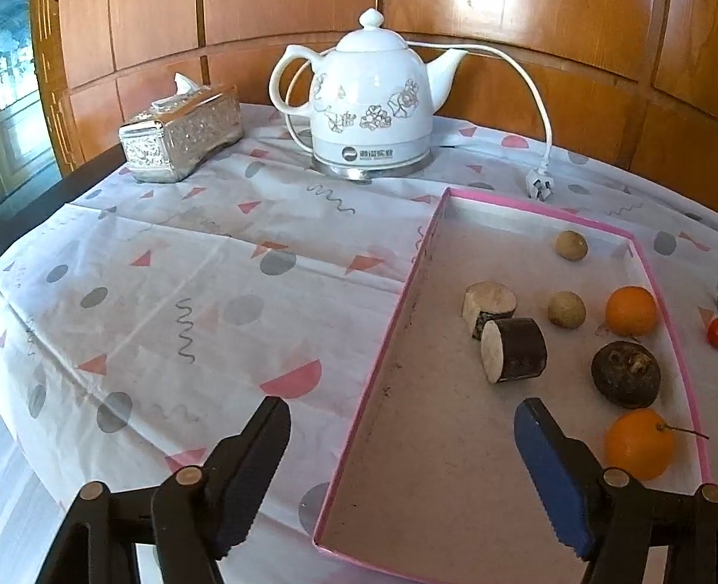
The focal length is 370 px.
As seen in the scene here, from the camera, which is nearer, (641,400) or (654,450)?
(654,450)

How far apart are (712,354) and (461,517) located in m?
0.266

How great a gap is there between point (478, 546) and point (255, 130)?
618 mm

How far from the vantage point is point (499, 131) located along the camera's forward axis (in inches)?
17.36

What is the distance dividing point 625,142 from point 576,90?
104 mm

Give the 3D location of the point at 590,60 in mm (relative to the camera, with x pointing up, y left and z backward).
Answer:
(315, -297, -345)

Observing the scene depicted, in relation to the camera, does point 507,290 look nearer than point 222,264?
Yes

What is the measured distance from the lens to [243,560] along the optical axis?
131 millimetres

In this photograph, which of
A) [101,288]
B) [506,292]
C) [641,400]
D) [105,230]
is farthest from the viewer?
[105,230]

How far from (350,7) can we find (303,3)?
0.085 meters

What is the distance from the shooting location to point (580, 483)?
0.207ft

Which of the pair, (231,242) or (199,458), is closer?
(199,458)

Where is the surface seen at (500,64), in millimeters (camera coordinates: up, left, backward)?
(316, -185, -409)

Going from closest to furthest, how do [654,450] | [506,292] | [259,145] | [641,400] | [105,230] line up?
[654,450] < [641,400] < [506,292] < [105,230] < [259,145]

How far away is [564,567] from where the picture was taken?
113 millimetres

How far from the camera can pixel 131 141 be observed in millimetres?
426

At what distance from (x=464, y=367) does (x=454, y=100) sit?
0.425 metres

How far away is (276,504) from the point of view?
152 millimetres

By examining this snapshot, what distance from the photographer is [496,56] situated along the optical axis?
40.4 centimetres

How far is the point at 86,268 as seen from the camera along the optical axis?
0.312 m

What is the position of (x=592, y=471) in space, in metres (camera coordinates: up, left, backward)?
(-0.042, -0.054, -0.066)

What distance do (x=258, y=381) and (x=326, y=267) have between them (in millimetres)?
111

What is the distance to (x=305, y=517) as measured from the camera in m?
0.147
